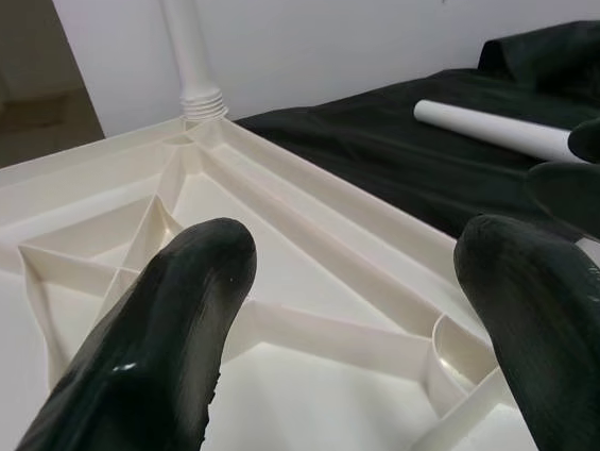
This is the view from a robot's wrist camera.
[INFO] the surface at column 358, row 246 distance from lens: 12.5 inches
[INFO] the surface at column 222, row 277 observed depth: 3.3 inches
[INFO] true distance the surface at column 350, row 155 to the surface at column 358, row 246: 7.2 inches
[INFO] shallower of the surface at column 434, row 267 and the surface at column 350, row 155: The surface at column 434, row 267
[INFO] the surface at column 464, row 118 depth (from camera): 18.7 inches
